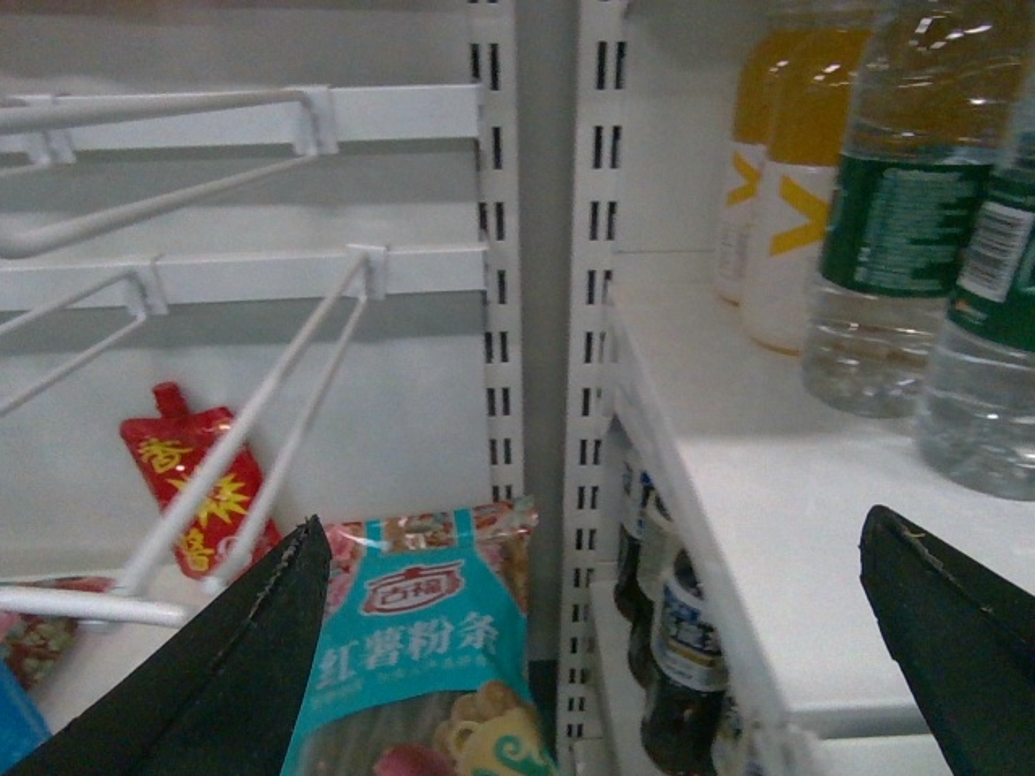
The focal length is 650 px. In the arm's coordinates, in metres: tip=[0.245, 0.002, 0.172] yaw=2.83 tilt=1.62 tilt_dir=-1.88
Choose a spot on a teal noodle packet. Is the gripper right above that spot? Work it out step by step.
Teal noodle packet: at (429, 649)
Spot straight below the gripper: below the image
Gap right in the image ~ -0.076 m
Gap up in the image ~ 0.228 m
Image right, in the arm's axes = (cos(yaw), sin(yaw)) = (cos(2.83), sin(2.83)) = (-0.952, 0.307)
Image up, in the arm's axes = (-sin(yaw), cos(yaw)) = (-0.307, -0.952)
Move = gap right * image right + gap up * image up = -0.076 * (-0.952, 0.307) + 0.228 * (-0.307, -0.952) = (0.002, -0.240) m
Goal = tip + move = (0.245, 0.002) + (0.002, -0.240) = (0.247, -0.238) m
Length of the move = sqrt(0.002**2 + (-0.240)**2) = 0.240 m
Lined up (within 0.02 m)? 0.240 >= 0.02, so no
